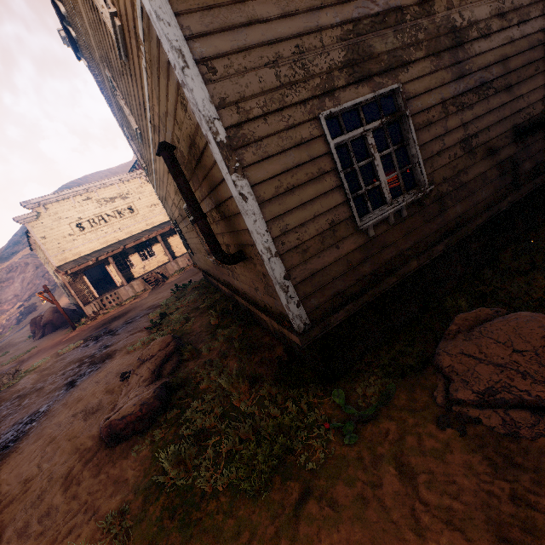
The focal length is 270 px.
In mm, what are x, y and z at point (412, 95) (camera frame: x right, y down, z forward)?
(1952, -2462, 3797)

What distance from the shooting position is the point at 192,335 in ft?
26.2

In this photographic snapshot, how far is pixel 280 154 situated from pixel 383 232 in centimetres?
181

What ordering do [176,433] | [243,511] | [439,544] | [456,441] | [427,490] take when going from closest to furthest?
[439,544], [427,490], [456,441], [243,511], [176,433]

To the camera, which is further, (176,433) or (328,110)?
(176,433)

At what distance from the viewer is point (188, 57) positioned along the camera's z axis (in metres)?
2.68

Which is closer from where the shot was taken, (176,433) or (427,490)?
(427,490)

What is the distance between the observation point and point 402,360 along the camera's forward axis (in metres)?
3.59

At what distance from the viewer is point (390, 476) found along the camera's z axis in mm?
2518

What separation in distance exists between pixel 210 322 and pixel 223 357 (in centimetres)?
256

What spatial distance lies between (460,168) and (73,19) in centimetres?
1130

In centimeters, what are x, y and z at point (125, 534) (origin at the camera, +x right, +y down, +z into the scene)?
(-169, 302, 314)

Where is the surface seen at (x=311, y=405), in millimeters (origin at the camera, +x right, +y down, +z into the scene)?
(527, 1813, 3707)

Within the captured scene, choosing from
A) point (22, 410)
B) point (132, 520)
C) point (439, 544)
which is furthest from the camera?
point (22, 410)

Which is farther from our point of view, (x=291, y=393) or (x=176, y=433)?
(x=176, y=433)

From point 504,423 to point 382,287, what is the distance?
186 cm

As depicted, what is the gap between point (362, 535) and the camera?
2.24 meters

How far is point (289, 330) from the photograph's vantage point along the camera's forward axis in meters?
3.66

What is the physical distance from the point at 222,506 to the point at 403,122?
17.4 ft

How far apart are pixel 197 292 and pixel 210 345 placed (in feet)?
19.8

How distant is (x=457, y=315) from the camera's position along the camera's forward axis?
3.72m

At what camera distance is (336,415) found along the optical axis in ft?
11.1

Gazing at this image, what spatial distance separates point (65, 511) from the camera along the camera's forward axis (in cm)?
383
